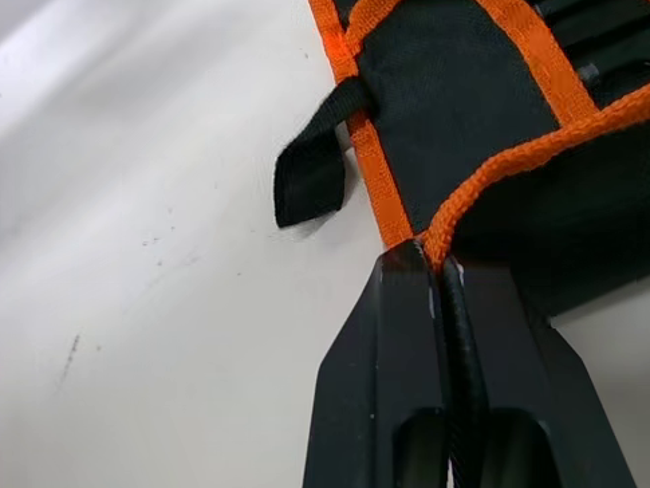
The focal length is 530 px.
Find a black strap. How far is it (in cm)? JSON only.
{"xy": [308, 168], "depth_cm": 15.6}
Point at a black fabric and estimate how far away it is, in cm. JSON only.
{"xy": [455, 90], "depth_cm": 14.7}
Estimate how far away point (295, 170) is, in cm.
15.6
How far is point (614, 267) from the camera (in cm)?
10.8
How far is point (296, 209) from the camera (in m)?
0.156
